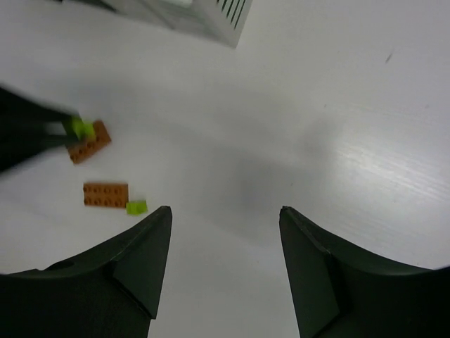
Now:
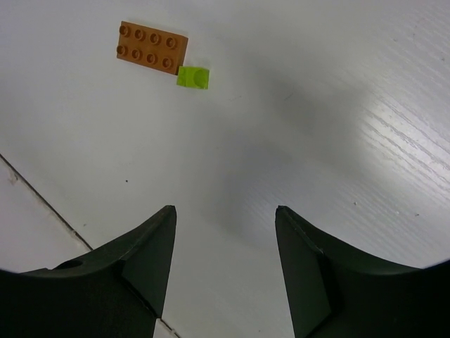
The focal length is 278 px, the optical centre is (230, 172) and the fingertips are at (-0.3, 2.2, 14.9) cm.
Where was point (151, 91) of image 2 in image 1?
[111, 221]
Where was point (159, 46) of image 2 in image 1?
[110, 194]
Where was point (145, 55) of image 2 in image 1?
[102, 201]
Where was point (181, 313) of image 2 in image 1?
out of view
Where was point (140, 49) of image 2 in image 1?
[99, 198]
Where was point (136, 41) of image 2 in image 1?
[95, 194]
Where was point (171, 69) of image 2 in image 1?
[121, 206]
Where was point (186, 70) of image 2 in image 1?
[130, 205]
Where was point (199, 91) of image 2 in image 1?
[142, 214]
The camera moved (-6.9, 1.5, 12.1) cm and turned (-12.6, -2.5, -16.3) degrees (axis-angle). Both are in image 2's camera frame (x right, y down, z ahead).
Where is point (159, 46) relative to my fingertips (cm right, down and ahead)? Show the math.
In image 1: (110, 194)
Lens distortion: small
Without the rotation = (110, 194) rotated by (12.6, 2.5, 16.3) degrees = (129, 100)
Parallax in y = 100 - 46 = 54 px
Pixels from centre = 100 - 172 = -72 px
Depth = (focal length * move down - pixels from centre * move ahead) / parallax = (278 * 1.5 - (-72) * 12.1) / 54 = (417 - (-871.2)) / 54 = 1288.2 / 54 = 23.9 cm
Right of the camera = (x - centre x) * depth / focal length = (159 - 230) * 23.9 / 278 = -6.1 cm
Down from the camera = (y - centre y) * depth / focal length = (46 - 172) * 23.9 / 278 = -10.8 cm
Offset = (right, down, depth) - fingertips = (-6.1, -10.8, 23.9) - (-0.3, 2.2, 14.9) = (-5.8, -13.0, 9.0) cm
Between the fingers? no
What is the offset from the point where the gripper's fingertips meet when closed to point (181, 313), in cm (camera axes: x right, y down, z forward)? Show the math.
In image 1: out of view, so can't triangulate
Depth: about 29.3 cm
Right of the camera = (x - centre x) * depth / focal length = (181 - 230) * 29.3 / 278 = -5.2 cm
Down from the camera = (y - centre y) * depth / focal length = (313 - 172) * 29.3 / 278 = 14.9 cm
Offset = (right, down, depth) - fingertips = (-5.2, 14.9, 29.3) - (-0.3, 2.2, 14.9) = (-4.9, 12.7, 14.4) cm
Between the fingers? no
